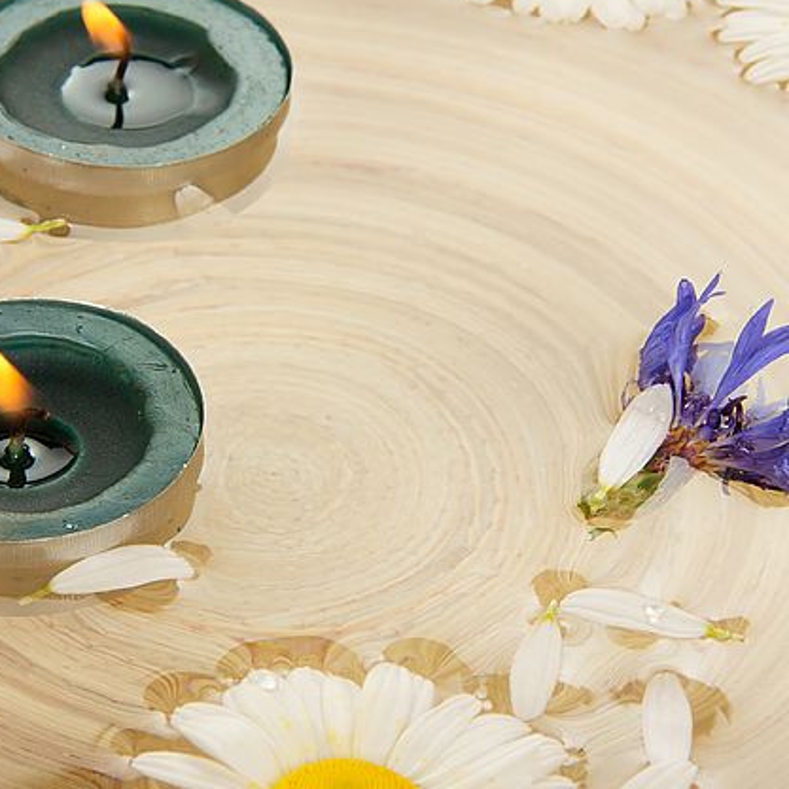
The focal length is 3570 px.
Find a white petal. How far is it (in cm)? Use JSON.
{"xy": [636, 613], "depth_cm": 37.2}
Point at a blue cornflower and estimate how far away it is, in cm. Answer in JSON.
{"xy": [727, 417], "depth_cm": 38.5}
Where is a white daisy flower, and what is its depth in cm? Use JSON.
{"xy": [349, 774], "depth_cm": 35.3}
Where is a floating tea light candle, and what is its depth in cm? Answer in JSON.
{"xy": [17, 439], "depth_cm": 37.7}
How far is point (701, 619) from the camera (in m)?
0.371
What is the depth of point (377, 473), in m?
0.386
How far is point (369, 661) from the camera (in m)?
0.367
